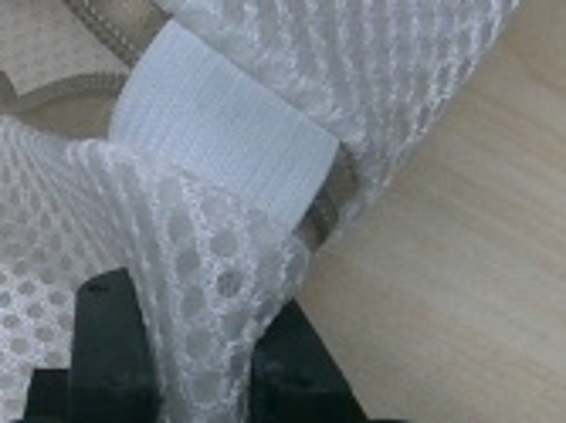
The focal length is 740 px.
Prompt: depth from camera for the surface at (445, 120)
Use meters.
Response: 0.159 metres

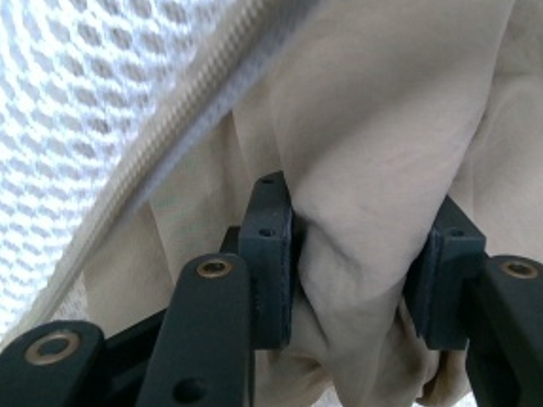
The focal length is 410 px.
Prompt: depth from camera for the surface at (303, 354)
Use meters.
Response: 0.094 metres

